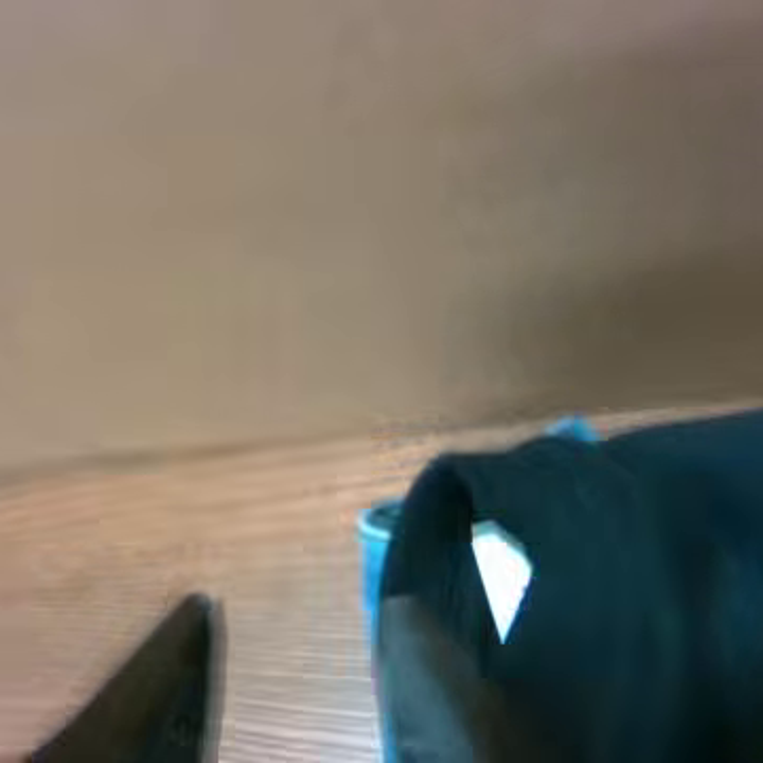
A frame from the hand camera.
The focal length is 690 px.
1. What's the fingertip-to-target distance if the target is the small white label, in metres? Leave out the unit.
0.051
